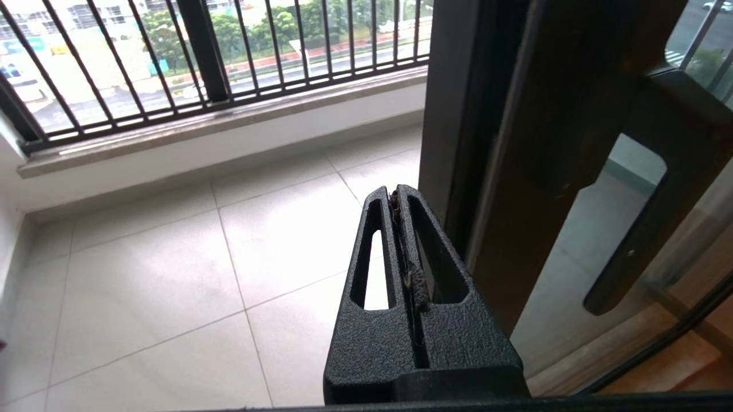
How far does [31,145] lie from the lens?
1.353m

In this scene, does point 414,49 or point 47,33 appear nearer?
point 47,33

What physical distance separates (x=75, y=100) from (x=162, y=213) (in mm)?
515

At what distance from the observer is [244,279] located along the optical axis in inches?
49.88

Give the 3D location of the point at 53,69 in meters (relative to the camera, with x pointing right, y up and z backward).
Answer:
(-1.096, 0.486, -1.276)

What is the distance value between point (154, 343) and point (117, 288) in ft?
0.907

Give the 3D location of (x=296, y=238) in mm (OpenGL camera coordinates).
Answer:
(-263, -116, -1387)

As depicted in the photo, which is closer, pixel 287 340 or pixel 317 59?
pixel 287 340

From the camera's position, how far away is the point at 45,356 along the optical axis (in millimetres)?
1084

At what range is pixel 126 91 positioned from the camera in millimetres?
1416

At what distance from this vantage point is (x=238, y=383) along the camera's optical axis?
1.036m

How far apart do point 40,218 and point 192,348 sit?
0.916 m

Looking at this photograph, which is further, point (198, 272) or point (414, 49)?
point (414, 49)

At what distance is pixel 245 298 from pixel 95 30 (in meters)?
1.056

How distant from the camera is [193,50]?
1.418 m

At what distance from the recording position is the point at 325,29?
5.242 ft

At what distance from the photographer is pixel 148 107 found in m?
1.482
